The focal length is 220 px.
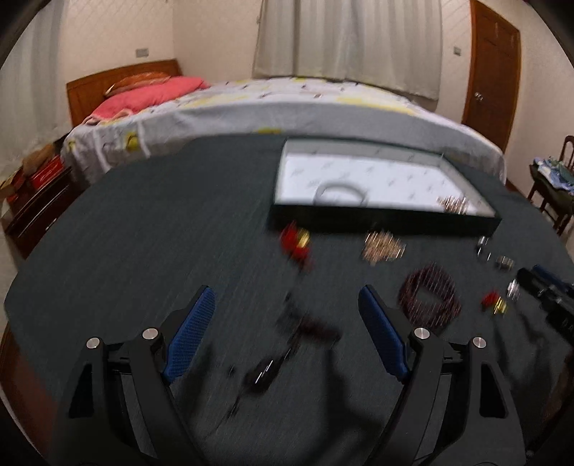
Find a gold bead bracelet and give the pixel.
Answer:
[454, 204]

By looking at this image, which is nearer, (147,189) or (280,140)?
(147,189)

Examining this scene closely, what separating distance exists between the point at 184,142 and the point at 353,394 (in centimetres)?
75.0

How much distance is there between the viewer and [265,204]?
0.886 ft

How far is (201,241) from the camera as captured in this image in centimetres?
22.3

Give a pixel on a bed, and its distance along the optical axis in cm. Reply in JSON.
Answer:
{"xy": [287, 115], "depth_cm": 55.8}

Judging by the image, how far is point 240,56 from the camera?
150.9 centimetres

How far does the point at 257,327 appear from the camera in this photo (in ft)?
0.508

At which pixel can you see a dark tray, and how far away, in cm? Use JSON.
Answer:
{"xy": [380, 223], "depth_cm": 22.2}

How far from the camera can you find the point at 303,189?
29.5 centimetres

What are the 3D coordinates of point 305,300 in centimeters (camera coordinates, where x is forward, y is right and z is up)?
(17.2, 1.4, -5.6)

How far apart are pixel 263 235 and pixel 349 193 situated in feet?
0.439

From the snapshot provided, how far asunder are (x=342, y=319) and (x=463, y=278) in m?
0.148

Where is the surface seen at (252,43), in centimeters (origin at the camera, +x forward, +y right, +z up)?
(142.0, -31.7, 167.7)

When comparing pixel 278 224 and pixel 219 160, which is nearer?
pixel 278 224

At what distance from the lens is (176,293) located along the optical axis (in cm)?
17.4

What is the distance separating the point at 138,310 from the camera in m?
0.156

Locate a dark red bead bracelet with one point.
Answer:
(431,298)

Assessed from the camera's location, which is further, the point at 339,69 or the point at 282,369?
the point at 339,69

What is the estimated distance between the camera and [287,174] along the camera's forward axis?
0.327 m

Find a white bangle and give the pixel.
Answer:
[340,193]

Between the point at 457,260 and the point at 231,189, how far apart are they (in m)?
0.305
